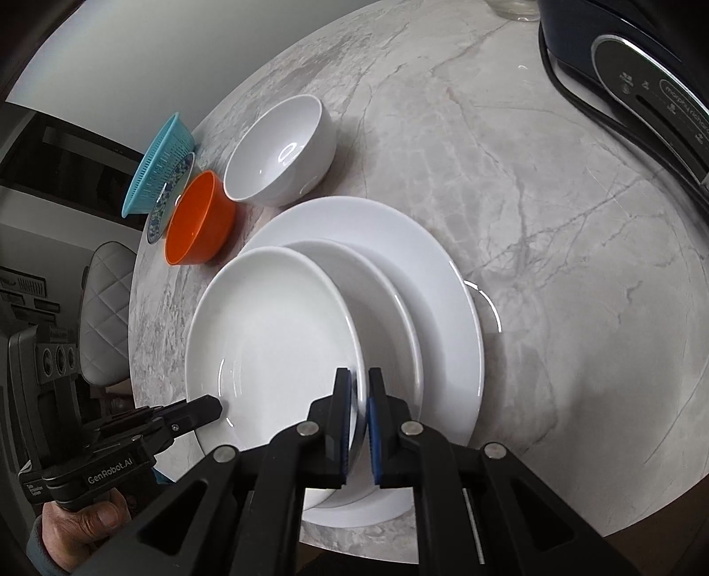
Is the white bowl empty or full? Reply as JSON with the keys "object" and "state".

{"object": "white bowl", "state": "empty"}

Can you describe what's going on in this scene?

A black gripper is holding the edge of a white plate above other white plates on a grey marbled table. Bowls, a turquoise basket and a dark appliance with a cord sit around the table. A person's hand is visible at the lower left, near another black gripper device.

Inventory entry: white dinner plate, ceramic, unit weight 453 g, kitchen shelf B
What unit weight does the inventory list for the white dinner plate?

453 g

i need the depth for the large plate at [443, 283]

Roughly 128 mm

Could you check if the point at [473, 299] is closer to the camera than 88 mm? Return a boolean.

False

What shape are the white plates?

Round

